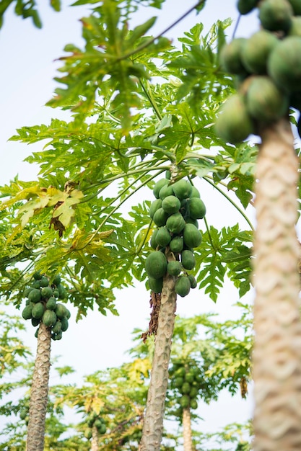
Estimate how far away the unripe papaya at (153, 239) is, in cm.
329.5
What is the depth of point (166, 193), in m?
3.252
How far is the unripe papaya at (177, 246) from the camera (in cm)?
315.8
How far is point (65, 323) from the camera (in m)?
5.438
